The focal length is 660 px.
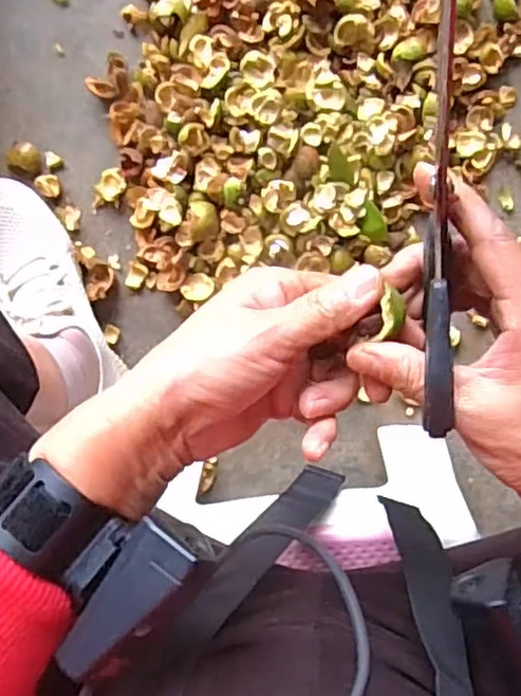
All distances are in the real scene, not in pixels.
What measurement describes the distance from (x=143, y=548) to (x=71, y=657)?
0.166ft

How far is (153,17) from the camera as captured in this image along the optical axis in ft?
1.938

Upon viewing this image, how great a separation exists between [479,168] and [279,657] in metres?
0.468

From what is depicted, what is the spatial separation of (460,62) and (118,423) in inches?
18.86

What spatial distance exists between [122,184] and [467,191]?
42.4 cm

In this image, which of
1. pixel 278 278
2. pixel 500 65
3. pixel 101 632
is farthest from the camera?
pixel 500 65

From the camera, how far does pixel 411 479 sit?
53.2 cm

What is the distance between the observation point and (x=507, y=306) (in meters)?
0.260

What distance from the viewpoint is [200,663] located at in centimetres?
30.9

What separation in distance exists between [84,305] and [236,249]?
146 mm

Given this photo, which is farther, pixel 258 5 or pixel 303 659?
pixel 258 5

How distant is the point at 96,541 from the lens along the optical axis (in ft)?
0.917

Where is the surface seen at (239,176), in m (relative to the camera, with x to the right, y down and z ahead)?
(-0.018, -0.153, 0.594)

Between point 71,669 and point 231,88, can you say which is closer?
point 71,669

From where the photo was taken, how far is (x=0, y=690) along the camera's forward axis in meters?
0.276

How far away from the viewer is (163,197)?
0.609 metres

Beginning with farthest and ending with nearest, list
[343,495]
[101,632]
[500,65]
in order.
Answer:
1. [500,65]
2. [343,495]
3. [101,632]

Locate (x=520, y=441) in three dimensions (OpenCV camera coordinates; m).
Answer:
(0.106, 0.038, 0.265)

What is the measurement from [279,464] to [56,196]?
0.335 metres

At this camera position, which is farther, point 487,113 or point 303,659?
point 487,113

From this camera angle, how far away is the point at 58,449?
281 mm

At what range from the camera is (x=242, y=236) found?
24.19 inches

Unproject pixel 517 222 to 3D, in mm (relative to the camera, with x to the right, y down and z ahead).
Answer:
(245, -119, 618)
